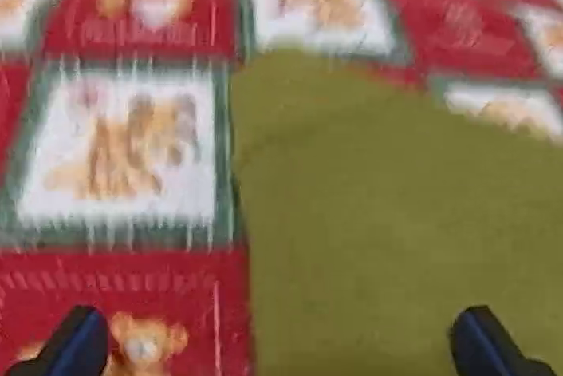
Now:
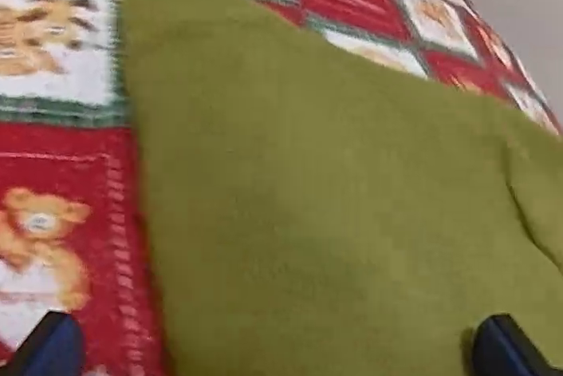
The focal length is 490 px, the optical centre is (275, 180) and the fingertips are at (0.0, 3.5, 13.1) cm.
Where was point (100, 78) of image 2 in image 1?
[203, 192]
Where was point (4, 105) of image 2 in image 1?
[108, 230]
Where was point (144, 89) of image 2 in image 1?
[248, 198]
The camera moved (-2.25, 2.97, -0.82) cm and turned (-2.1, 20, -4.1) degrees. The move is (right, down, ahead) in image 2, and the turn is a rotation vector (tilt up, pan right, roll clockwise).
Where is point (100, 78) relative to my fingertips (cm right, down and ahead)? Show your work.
In image 1: (203, 192)
Lens distortion: too large to triangulate
Estimated depth ≈ 16.5 cm
Right of the camera ≈ -6.2 cm
Down from the camera ≈ -3.7 cm
Offset = (right, down, depth) - fingertips = (-6.2, -3.7, 16.5) - (0.0, 3.5, 13.1) = (-6.2, -7.2, 3.4) cm
If I closed now, would that point be between the fingertips? no
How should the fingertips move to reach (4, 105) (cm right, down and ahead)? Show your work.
In image 1: (108, 230)
Lens distortion: too large to triangulate
Estimated depth ≈ 13.8 cm
Right of the camera ≈ -8.6 cm
Down from the camera ≈ -2.4 cm
Offset = (right, down, depth) - fingertips = (-8.6, -2.4, 13.8) - (0.0, 3.5, 13.1) = (-8.6, -5.9, 0.7) cm
If I closed now, would that point be between the fingertips? no
